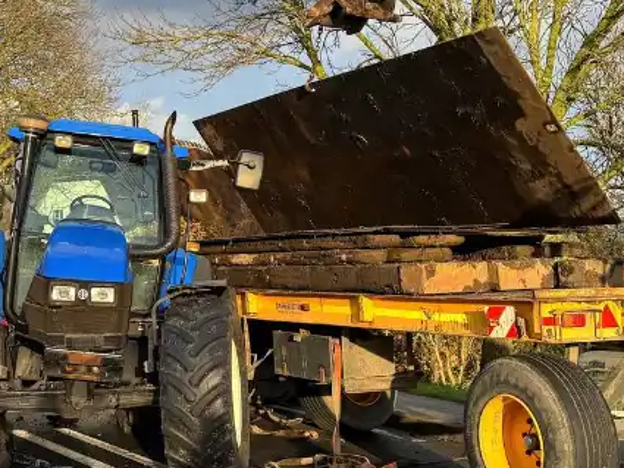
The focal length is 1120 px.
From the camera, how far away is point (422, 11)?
12259 millimetres

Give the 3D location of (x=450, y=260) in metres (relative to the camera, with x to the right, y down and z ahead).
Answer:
(0.81, 0.16, 7.02)

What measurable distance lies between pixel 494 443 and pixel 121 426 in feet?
11.4

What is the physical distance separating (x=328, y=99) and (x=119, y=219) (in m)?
1.96

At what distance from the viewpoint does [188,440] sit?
648 cm

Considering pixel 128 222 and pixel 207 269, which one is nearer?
pixel 128 222

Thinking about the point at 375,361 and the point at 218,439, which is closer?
the point at 218,439

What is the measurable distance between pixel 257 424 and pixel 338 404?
196 centimetres

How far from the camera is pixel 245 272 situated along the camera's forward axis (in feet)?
28.3

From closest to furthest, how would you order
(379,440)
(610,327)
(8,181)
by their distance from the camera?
(610,327), (8,181), (379,440)

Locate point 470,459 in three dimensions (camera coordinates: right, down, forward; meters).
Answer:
(0.86, 1.27, 6.59)

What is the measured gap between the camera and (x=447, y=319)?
20.8 ft

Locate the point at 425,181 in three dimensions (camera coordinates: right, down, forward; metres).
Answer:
(0.80, -0.39, 8.43)

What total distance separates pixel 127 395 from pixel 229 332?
737 millimetres

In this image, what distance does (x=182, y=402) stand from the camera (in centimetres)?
646

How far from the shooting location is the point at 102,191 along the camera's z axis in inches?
295

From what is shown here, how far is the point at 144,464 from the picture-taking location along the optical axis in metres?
7.56

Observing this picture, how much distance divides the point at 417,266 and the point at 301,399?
3.17 meters

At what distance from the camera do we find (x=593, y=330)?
603 cm

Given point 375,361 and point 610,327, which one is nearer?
point 610,327

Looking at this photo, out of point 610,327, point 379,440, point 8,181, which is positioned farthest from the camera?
point 379,440

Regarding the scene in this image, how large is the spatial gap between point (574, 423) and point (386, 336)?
2.18 metres

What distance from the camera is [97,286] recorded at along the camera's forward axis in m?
6.74
